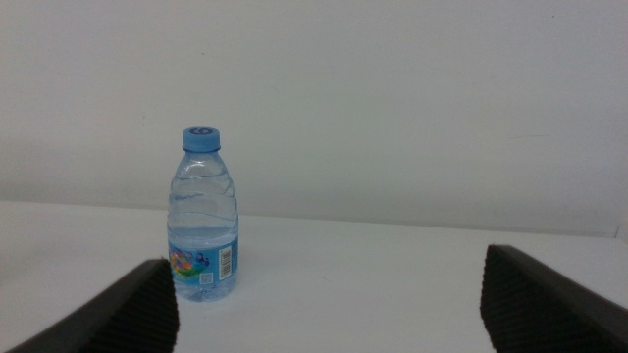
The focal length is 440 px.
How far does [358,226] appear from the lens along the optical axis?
2.034ft

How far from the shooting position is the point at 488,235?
2.084 ft

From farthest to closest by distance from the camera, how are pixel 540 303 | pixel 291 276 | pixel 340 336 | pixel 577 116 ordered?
pixel 577 116
pixel 291 276
pixel 340 336
pixel 540 303

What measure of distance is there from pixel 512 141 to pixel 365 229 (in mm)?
252

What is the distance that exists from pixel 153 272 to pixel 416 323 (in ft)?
1.239

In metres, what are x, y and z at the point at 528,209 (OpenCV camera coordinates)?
(0.341, 0.047, 0.685)

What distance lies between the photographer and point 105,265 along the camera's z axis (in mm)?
469

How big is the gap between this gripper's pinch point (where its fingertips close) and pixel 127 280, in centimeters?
5.2

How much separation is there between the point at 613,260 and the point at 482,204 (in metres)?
0.181

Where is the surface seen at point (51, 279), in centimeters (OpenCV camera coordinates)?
(-24.9, 9.9, 43.5)

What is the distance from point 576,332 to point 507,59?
595mm

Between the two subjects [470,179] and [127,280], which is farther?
[470,179]

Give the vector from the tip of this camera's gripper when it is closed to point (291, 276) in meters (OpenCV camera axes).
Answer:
(-0.024, 0.076, 0.371)

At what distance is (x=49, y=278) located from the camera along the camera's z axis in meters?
0.436

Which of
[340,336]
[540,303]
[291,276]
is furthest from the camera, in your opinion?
[291,276]

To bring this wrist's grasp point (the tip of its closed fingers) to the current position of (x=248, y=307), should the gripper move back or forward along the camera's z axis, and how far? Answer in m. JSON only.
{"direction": "forward", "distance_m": 0.314}

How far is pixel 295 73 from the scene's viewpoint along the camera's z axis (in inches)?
24.05

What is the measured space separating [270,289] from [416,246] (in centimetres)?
22.1

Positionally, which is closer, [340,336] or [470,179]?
[340,336]

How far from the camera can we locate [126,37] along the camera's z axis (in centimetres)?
59.4

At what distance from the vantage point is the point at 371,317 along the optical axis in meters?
0.438

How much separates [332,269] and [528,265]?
0.404m

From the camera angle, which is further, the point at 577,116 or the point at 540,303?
the point at 577,116

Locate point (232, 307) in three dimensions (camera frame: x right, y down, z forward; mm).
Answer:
(-72, 125, 430)

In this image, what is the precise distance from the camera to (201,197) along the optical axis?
416 millimetres

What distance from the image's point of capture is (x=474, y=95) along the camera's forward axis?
2.035 feet

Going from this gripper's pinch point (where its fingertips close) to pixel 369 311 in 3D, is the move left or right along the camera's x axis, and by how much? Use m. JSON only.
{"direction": "right", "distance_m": 0.056}
